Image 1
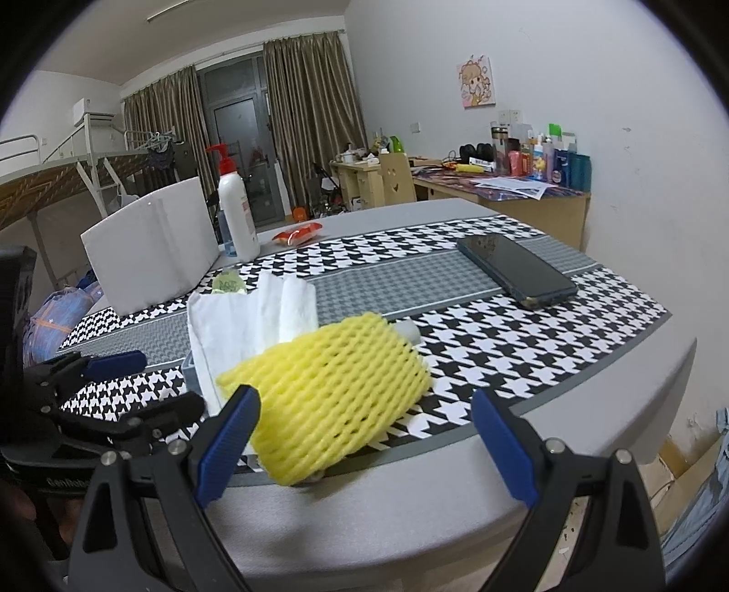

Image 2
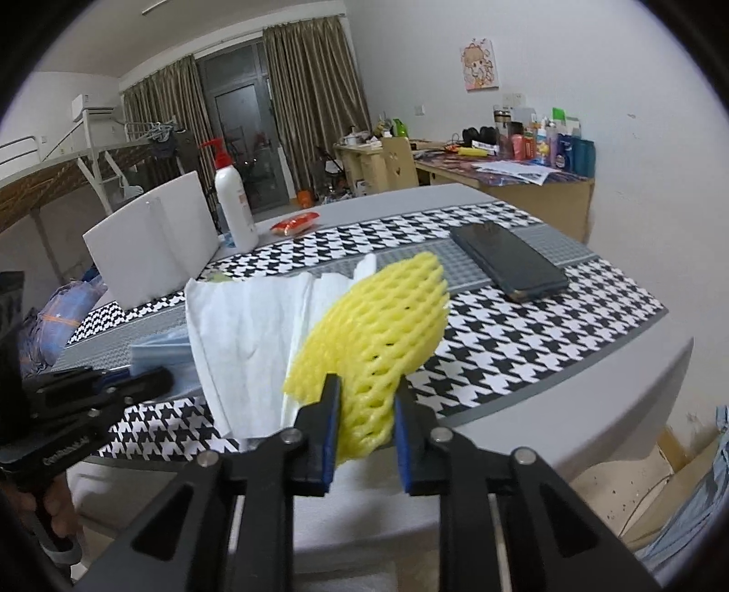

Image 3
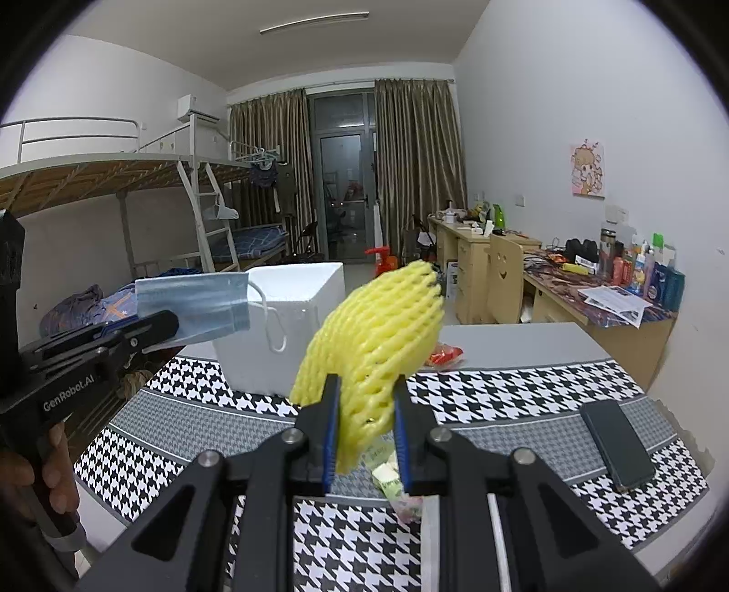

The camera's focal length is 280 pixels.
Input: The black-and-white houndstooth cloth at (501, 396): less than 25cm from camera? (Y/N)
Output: N
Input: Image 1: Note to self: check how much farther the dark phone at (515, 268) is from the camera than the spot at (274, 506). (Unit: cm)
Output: Estimated 14.8cm.
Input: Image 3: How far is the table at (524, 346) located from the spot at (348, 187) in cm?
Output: The distance is about 377.2cm.
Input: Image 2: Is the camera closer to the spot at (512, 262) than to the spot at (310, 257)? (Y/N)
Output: Y
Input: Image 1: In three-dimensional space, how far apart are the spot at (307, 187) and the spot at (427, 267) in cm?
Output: Best guess: 362.5cm.
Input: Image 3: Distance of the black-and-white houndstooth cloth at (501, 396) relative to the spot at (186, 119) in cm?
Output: The distance is about 389.4cm.
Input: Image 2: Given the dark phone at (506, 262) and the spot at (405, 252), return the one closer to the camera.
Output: The dark phone at (506, 262), I think.
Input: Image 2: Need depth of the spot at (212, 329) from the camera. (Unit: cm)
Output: The spot at (212, 329) sits about 16.4cm away.
